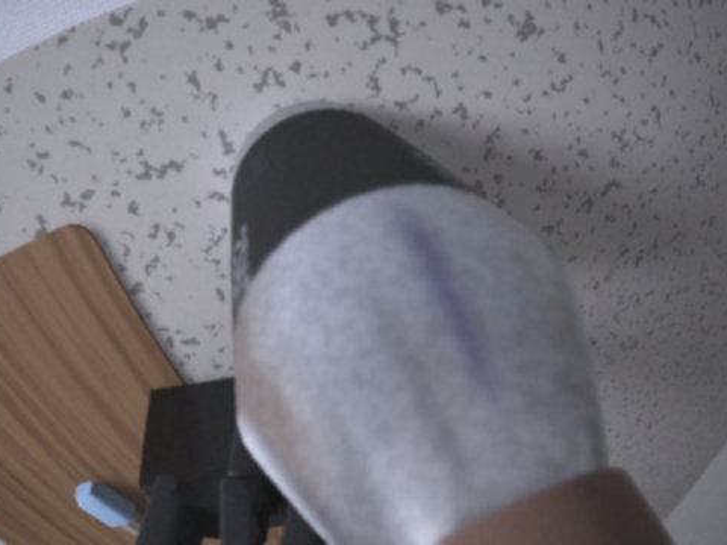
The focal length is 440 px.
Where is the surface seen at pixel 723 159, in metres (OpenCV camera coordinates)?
(0.191, -0.058, 0.174)

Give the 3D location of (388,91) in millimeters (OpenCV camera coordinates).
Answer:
(8, -52, 119)

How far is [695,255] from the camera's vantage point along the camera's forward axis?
0.668ft

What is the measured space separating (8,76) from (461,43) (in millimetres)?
131

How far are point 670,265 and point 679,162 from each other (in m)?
0.06

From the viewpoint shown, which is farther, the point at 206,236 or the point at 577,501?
the point at 206,236

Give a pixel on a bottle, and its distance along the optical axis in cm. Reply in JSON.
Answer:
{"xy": [411, 350], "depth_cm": 3.8}

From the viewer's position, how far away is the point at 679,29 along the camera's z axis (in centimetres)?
13.1

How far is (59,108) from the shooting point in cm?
9.4

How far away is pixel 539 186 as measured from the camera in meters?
0.15

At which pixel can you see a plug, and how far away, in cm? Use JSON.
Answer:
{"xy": [108, 506], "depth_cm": 16.3}

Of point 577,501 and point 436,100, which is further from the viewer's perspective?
point 436,100

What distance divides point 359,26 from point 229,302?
0.310 ft

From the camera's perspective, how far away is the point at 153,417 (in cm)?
13.5

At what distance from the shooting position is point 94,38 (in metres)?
0.09

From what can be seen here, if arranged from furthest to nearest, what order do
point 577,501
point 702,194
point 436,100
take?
point 702,194 > point 436,100 > point 577,501

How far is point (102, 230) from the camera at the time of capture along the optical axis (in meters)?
0.12

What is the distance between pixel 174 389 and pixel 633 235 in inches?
8.09

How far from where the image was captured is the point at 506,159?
5.55 inches
